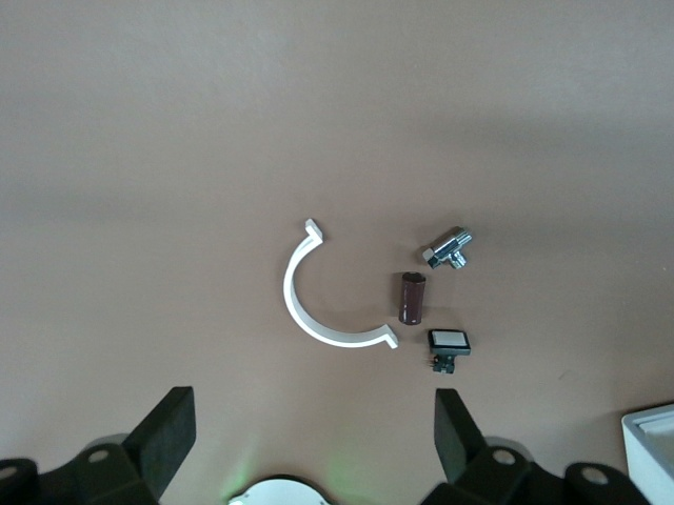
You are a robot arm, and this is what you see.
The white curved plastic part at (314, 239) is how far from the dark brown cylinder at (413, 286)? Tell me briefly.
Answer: Looks like 13.2 centimeters.
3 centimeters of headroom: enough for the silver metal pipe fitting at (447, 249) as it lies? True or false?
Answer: true
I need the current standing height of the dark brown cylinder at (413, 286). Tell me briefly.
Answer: It stands 2.7 centimeters high.
